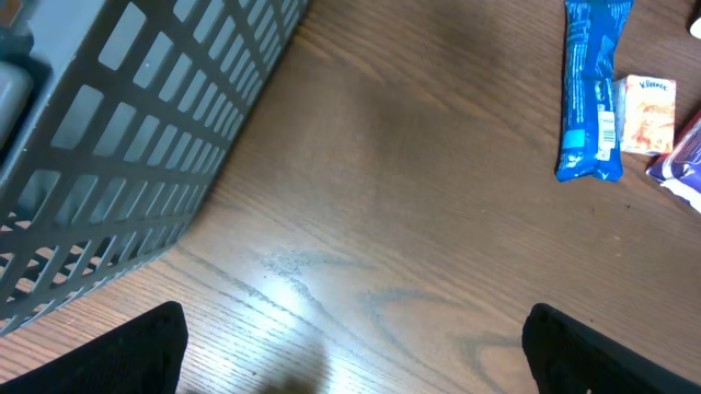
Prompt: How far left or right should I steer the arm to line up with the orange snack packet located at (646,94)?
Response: 0.294 meters right

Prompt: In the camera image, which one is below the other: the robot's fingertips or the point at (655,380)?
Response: The point at (655,380)

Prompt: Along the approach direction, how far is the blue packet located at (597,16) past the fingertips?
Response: 0.333 meters

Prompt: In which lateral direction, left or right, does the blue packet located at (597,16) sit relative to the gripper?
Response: Right

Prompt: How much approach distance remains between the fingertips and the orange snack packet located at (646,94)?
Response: 0.292 meters

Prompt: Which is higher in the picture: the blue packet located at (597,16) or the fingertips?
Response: The blue packet located at (597,16)

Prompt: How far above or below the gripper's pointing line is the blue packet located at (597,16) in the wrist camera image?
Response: 0.080 meters up

